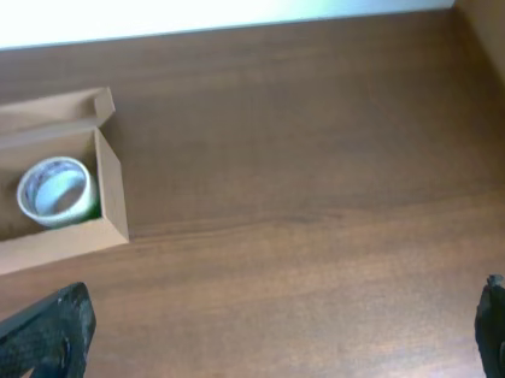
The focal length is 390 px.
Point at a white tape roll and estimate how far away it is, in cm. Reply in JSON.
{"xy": [57, 192], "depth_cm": 54.8}
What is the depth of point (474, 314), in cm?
53.0
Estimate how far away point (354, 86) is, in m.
0.72
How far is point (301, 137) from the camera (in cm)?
65.4
